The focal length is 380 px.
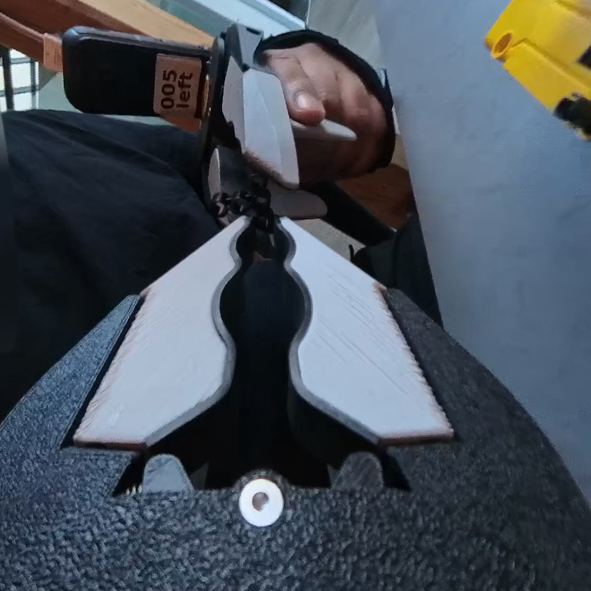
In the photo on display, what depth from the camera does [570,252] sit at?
0.351ft

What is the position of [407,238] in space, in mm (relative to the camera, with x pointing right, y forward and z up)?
(94, 333, 52)

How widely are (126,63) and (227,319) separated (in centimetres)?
18.8

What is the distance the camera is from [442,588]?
4.9 cm

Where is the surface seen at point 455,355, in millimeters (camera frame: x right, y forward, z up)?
(32, 84, -12)

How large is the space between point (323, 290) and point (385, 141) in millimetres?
164

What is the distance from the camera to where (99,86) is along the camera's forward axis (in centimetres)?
20.1

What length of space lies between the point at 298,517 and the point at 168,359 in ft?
0.13

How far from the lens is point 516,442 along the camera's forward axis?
6.9 centimetres

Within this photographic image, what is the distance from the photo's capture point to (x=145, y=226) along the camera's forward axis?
0.971 feet

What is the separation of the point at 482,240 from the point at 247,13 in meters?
5.31

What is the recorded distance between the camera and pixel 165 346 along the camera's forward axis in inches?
3.14

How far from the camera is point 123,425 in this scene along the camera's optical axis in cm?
6.6

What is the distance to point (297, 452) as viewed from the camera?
242 millimetres

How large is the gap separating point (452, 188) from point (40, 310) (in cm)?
25.3

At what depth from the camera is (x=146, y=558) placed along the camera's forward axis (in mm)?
48

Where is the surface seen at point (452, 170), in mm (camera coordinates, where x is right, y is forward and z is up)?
(64, 159, 53)
